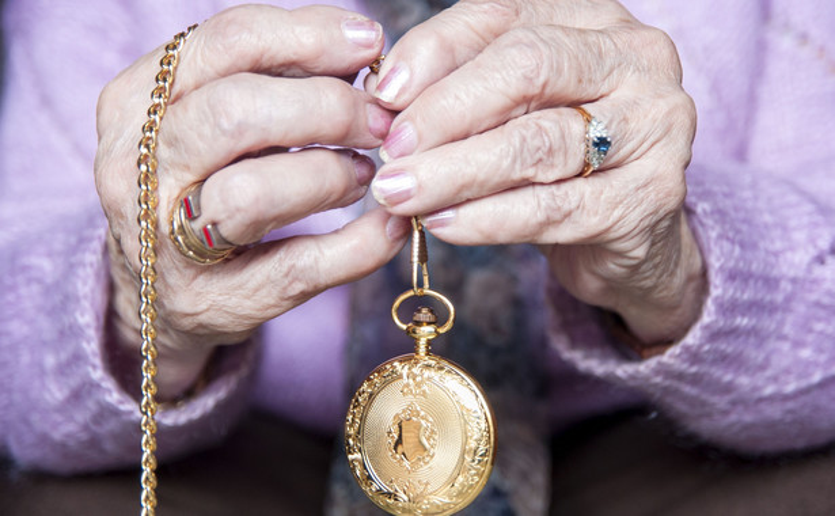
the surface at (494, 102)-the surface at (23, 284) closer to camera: the surface at (494, 102)
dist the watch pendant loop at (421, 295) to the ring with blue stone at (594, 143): 8 cm
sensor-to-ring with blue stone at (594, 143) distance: 34 cm
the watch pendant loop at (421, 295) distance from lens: 38 cm
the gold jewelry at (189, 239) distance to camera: 33 cm
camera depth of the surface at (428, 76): 34 cm
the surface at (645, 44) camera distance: 35 cm
